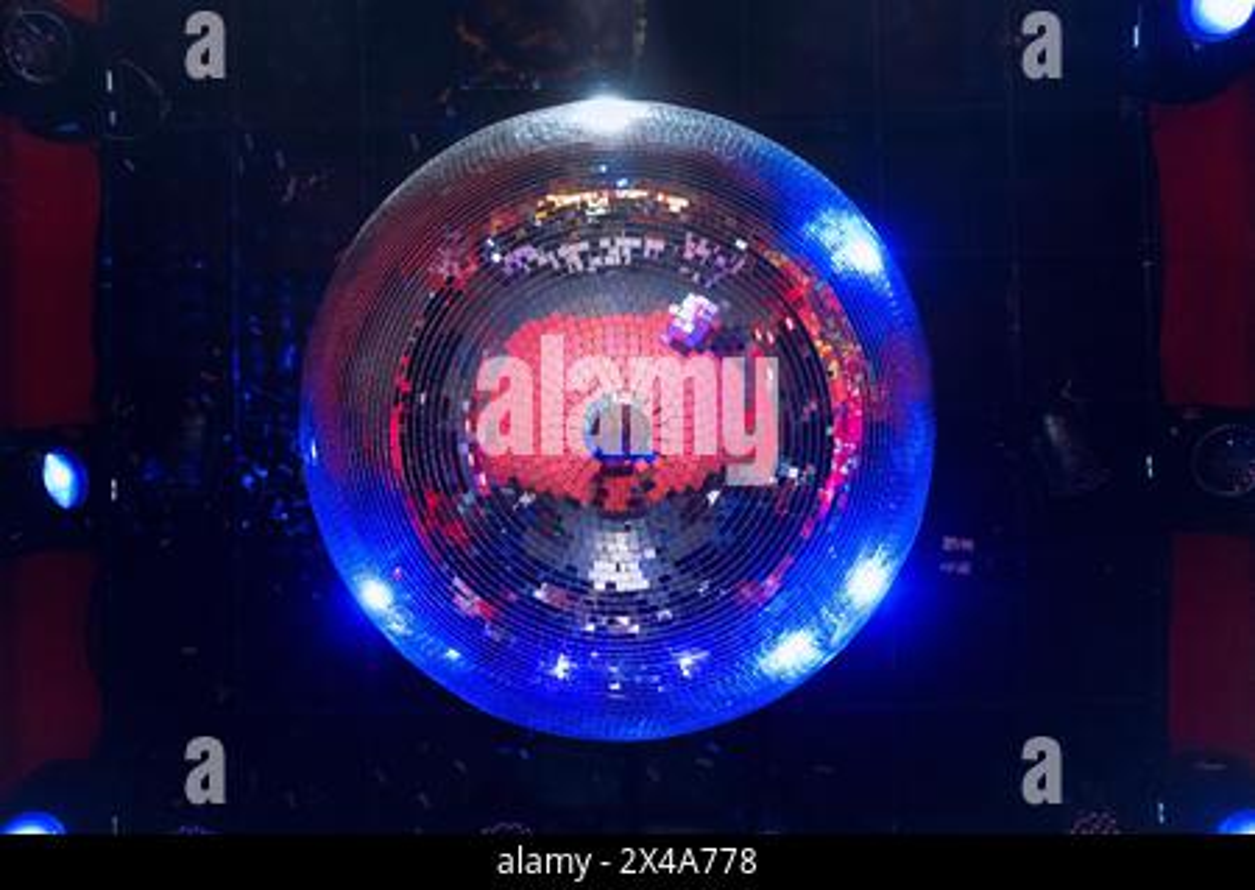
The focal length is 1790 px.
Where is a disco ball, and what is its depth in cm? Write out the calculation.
Position in the image: (620, 422)
Edges: (564, 110), (670, 735)
Size in the image = sqrt((670 - 564)^2 + (735 - 110)^2) = 634 px
Physical size ≈ 100.0 cm
Distance = focal length * physical size / size in the image = 1790 * 100.0 / 634 = 282.3 cm
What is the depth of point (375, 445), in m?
2.854
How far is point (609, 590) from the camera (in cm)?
282.4
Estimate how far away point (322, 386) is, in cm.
294.2
